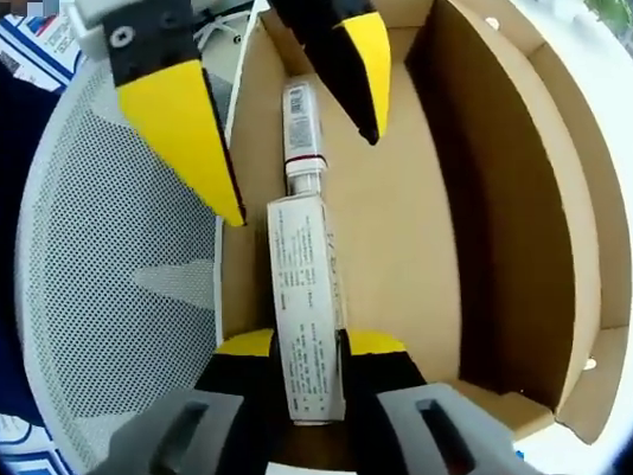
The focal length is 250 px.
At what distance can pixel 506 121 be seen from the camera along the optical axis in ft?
0.328

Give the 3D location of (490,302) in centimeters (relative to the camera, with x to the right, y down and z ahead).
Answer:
(11.9, 4.7, 13.8)

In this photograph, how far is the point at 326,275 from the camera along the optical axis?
4.22 inches

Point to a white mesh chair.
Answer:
(117, 296)

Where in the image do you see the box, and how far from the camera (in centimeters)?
(402, 225), 17.2 centimeters

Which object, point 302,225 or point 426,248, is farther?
point 426,248

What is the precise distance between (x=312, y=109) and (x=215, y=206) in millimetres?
147

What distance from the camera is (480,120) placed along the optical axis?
0.127 metres

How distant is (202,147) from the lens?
0.168ft

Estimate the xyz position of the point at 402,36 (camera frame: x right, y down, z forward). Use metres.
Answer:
(0.081, -0.180, 0.161)

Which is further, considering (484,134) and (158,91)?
(484,134)

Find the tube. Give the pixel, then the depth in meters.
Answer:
(305, 261), 0.112 meters

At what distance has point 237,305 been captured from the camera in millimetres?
107

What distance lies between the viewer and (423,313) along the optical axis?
0.158 m

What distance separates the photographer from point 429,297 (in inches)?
6.25

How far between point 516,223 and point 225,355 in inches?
6.20

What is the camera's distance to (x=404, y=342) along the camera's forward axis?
0.515 ft

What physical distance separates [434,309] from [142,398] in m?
0.251

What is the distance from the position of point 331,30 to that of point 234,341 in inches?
4.75

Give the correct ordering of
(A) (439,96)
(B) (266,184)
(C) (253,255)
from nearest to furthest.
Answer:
(C) (253,255), (B) (266,184), (A) (439,96)
